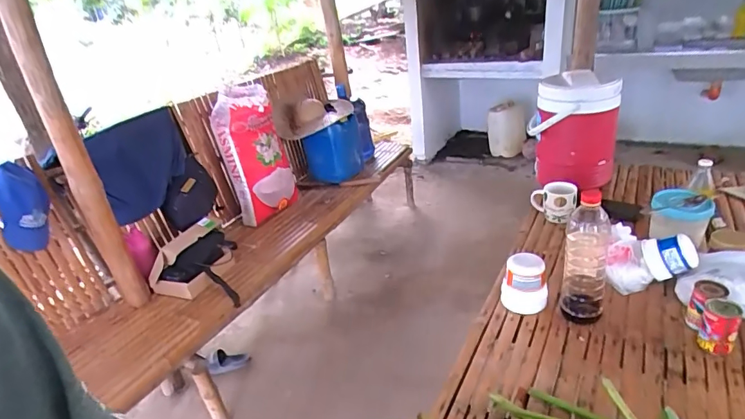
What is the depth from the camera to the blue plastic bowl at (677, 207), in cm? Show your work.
Edges: (650, 202), (715, 207)
Actual size across the line of sight ≈ 15.2 cm
Size in the image = √((715 − 650)² + (207 − 202)²) = 65 px
Focal length ≈ 460 px
Distance = focal length × actual size ÷ size in the image = 460 × 15.2 ÷ 65 = 107.6 cm
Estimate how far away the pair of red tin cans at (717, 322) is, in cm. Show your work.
Edges: (713, 281), (713, 354)
Actual size across the line of sight ≈ 13.2 cm
Size in the image = 354 − 281 = 73 px
Distance = focal length × actual size ÷ size in the image = 460 × 13.2 ÷ 73 = 83.2 cm
